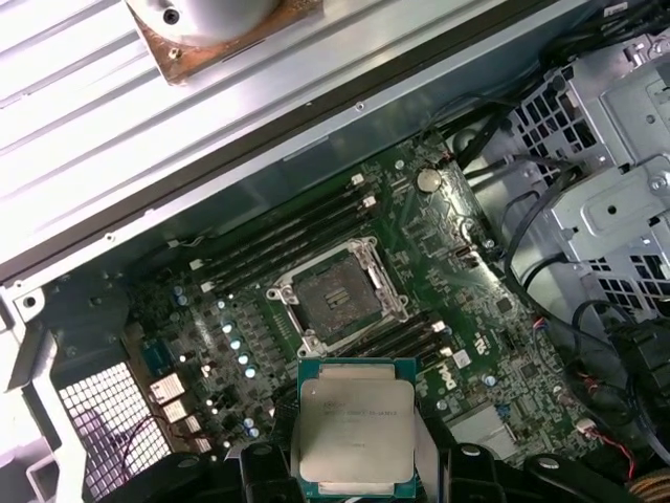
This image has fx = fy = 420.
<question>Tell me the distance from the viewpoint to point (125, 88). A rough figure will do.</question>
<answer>38 centimeters</answer>
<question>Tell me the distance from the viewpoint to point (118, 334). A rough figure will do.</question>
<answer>29 centimeters</answer>
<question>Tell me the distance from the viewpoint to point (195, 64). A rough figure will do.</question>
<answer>36 centimeters</answer>
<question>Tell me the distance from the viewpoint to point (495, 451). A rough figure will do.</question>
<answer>34 centimeters</answer>
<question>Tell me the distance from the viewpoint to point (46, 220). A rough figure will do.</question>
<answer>37 centimeters</answer>
